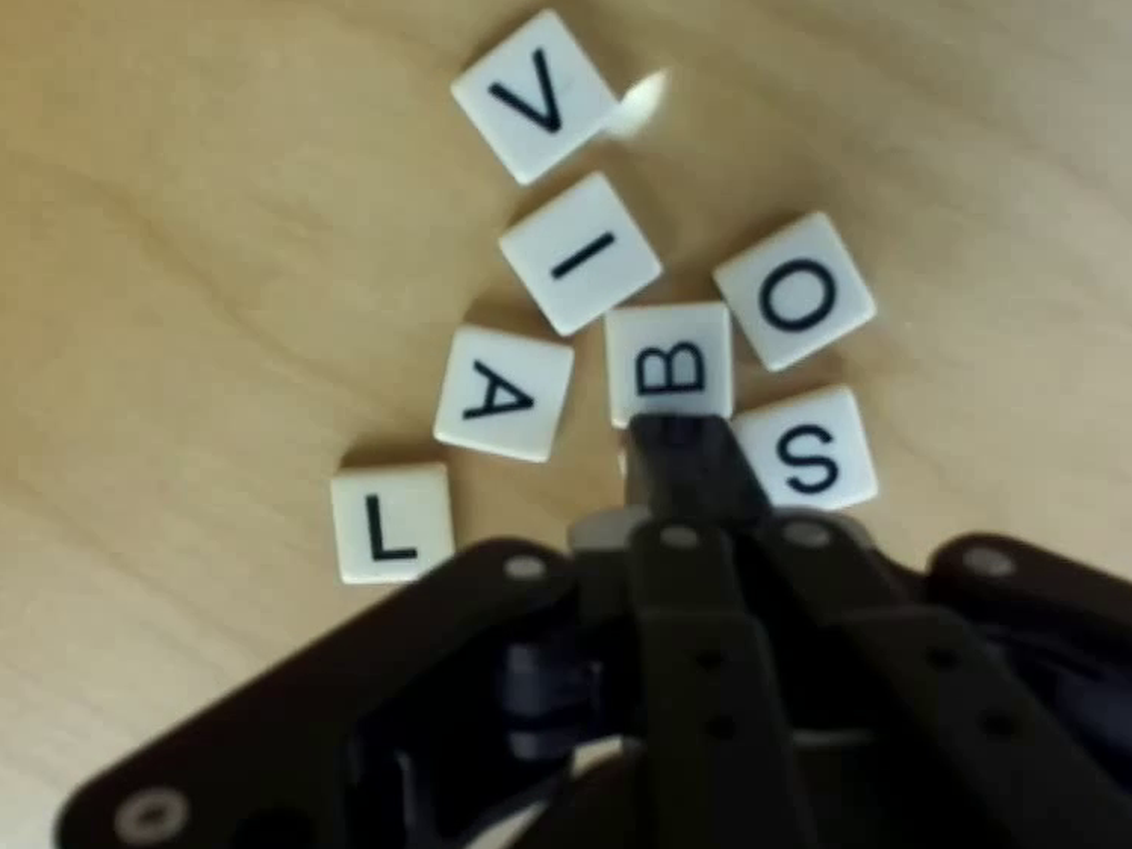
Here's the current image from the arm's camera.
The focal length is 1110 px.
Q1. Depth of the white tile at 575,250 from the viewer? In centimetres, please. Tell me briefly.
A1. Somewhere near 16.6 cm.

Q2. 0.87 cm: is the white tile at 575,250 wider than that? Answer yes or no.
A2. Yes.

